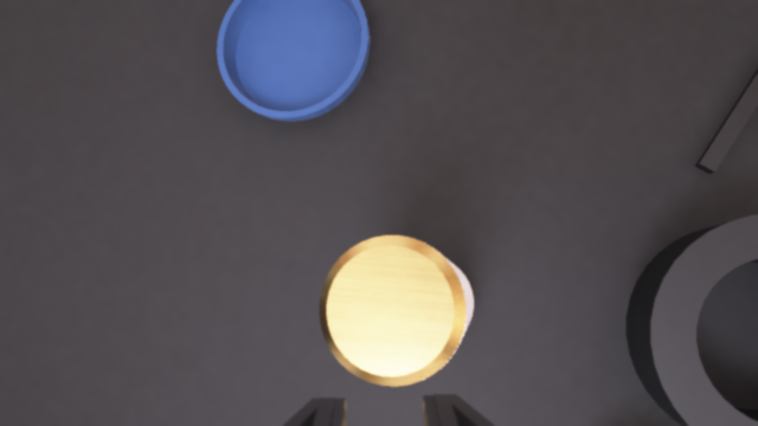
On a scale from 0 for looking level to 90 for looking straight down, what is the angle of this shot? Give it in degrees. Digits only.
77

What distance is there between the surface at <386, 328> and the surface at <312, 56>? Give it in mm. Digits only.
215

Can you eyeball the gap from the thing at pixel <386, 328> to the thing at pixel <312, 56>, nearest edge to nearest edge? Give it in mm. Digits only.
100

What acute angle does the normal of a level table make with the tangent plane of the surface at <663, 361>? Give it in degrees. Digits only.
90

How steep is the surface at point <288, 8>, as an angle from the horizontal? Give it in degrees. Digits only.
0

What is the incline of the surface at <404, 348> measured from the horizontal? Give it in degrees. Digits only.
0

